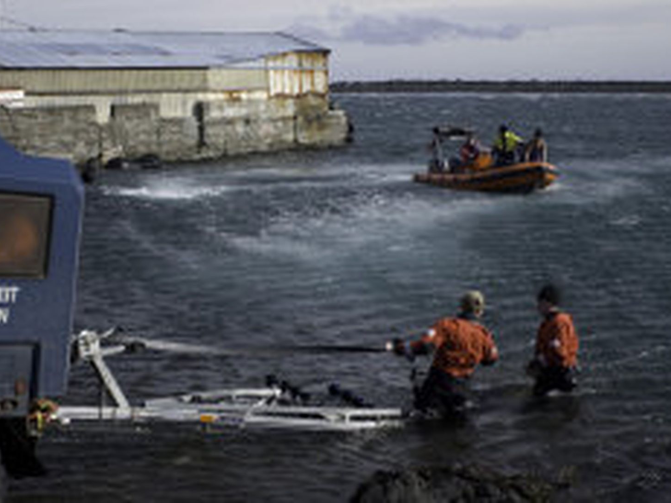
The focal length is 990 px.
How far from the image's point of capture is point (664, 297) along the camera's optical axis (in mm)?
21412

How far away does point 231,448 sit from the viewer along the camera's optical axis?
34.8 feet

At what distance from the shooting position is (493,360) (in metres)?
11.0

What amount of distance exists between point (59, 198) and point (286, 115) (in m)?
61.3

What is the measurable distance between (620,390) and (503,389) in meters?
1.66

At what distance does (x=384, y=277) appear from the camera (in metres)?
23.6

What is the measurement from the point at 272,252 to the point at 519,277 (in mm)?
7083

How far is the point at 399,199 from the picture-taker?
40.4 m

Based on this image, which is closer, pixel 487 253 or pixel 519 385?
pixel 519 385

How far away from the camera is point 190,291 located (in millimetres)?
21643

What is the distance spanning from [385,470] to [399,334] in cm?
851

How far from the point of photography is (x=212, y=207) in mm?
37707

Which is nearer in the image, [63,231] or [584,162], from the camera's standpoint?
[63,231]

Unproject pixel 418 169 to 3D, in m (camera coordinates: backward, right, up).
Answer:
(-56.77, 4.73, 4.71)

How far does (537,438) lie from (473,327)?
1614 millimetres

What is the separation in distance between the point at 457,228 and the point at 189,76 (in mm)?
33001

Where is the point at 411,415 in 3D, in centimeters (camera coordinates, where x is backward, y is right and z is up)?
(-1156, 88, -191)

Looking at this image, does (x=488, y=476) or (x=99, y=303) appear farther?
(x=99, y=303)

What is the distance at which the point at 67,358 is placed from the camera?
7.52m

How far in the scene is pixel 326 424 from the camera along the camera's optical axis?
10814 mm

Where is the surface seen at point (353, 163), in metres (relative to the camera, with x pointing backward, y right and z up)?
(-61.12, 1.13, 5.43)

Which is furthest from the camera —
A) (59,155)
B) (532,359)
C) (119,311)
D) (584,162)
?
(584,162)

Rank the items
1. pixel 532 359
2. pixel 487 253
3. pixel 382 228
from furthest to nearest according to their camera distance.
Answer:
1. pixel 382 228
2. pixel 487 253
3. pixel 532 359
